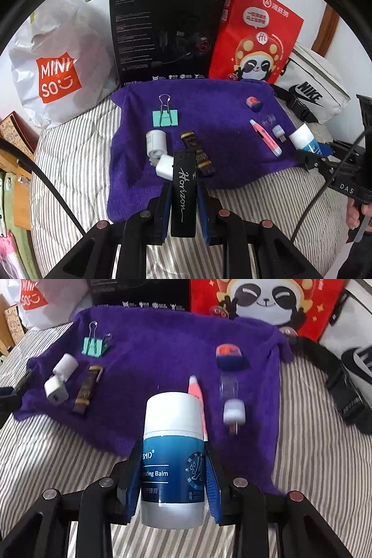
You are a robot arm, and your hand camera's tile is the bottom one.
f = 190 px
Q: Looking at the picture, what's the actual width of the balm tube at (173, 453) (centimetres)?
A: about 3.3 cm
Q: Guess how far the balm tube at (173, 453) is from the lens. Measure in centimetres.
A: about 9.2 cm
